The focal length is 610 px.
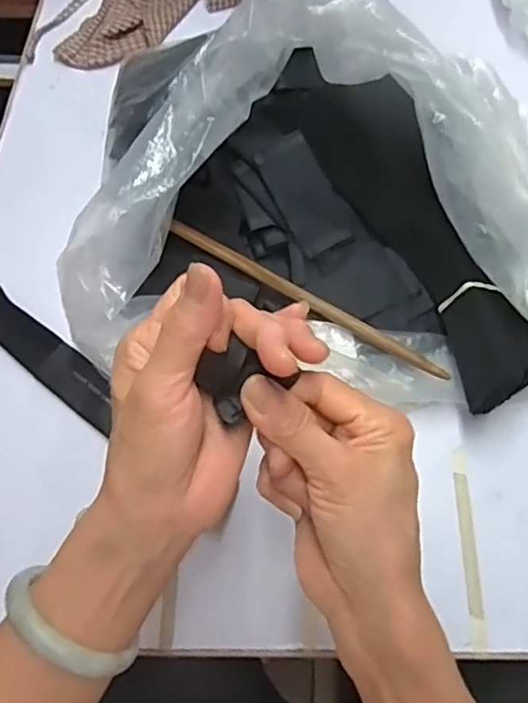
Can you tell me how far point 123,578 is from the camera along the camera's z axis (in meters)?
0.286

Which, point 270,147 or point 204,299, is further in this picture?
point 270,147

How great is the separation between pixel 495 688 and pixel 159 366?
16.33 inches

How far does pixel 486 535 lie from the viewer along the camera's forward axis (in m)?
0.467

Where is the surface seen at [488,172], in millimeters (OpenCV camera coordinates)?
(168, -134, 432)

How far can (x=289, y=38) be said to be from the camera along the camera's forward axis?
458mm

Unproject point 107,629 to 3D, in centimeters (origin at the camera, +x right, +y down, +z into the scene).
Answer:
(-6.9, 12.5, 29.4)

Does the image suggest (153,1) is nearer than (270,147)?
No

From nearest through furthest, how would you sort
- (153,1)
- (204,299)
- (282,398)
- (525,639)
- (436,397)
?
(204,299), (282,398), (525,639), (436,397), (153,1)

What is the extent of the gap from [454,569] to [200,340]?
0.317 metres

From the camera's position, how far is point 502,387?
451 mm

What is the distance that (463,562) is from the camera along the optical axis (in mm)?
464

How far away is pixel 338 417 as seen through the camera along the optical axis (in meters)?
0.290

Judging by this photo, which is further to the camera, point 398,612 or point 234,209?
point 234,209

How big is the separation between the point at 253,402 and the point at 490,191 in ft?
0.903

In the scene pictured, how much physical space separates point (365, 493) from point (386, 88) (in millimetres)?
343

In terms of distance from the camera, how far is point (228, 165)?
0.537 metres

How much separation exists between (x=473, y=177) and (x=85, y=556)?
0.360 m

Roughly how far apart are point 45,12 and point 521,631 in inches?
31.37

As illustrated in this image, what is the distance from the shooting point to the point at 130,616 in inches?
11.74

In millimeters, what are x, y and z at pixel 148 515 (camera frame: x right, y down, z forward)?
(-48, 68, 267)

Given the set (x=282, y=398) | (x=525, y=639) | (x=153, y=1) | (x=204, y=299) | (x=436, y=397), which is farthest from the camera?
(x=153, y=1)

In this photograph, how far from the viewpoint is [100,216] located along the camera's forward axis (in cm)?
45.5
